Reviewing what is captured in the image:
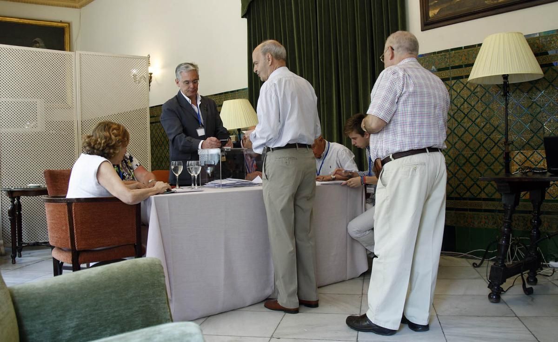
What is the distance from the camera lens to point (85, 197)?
2752 millimetres

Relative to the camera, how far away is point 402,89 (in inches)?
97.5

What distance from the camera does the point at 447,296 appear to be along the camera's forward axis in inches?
128

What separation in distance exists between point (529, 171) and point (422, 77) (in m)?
1.40

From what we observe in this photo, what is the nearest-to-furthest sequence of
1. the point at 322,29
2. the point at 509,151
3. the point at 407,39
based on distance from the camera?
the point at 407,39 < the point at 509,151 < the point at 322,29

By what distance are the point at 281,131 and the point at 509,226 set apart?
5.23 ft

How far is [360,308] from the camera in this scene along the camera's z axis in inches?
120

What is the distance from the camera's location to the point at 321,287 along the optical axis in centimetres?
356

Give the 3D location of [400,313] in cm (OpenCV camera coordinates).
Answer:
(64, 76, 252)

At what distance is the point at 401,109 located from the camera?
249 centimetres

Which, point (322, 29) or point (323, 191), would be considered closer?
point (323, 191)

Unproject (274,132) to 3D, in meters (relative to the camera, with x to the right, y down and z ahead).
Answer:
(-0.03, -0.23, 2.86)

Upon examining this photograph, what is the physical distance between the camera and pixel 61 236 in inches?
108

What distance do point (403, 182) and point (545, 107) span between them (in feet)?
7.68

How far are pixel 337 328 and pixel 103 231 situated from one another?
144 cm

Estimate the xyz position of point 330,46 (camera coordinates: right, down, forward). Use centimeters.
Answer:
(58, -138, 530)

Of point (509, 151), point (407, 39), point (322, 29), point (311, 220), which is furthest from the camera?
point (322, 29)

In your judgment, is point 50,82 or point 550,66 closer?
point 550,66

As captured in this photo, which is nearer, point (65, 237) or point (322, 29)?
point (65, 237)

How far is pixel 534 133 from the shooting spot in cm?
411

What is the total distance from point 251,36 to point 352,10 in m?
1.67

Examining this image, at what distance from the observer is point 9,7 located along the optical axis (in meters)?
9.04

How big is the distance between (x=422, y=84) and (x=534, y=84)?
84.8 inches
